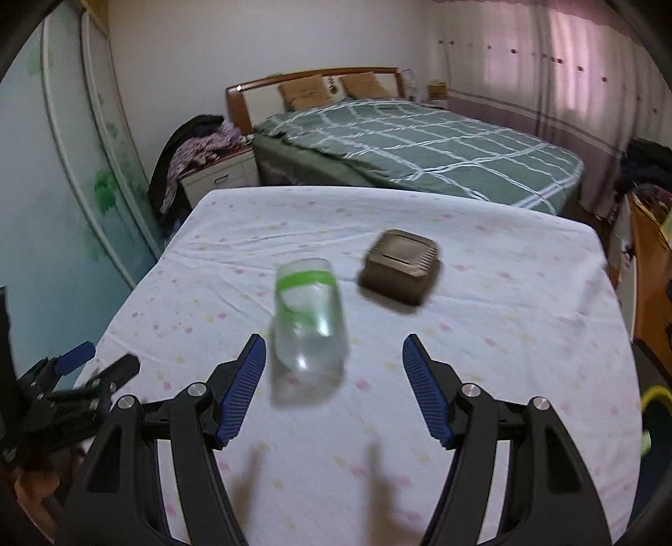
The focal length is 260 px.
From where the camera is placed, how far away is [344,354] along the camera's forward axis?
0.620ft

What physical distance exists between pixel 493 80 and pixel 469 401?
3277 millimetres

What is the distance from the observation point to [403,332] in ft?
0.64

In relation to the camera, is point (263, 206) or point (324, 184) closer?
point (263, 206)

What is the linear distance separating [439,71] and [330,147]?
262.3 cm

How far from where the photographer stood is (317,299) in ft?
0.57

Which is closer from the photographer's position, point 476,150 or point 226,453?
point 226,453

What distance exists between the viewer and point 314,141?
1304 mm

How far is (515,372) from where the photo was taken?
0.15 m

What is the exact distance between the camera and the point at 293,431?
15.0 centimetres

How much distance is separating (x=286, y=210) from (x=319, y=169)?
2.821 ft

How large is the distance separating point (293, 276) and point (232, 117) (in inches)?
86.28

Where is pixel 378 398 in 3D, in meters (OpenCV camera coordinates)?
(0.031, 0.085, 0.161)

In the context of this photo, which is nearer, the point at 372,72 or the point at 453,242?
the point at 453,242

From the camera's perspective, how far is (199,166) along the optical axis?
5.101 feet

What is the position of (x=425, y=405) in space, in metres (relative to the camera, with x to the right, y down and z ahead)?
(0.033, 0.047, 0.080)

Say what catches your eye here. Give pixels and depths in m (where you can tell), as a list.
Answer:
- clear green-banded bottle (311, 317)
- brown box (401, 266): 0.210 m
- floral-sheeted bench (504, 336): 0.176 m

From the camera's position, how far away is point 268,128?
1718 mm
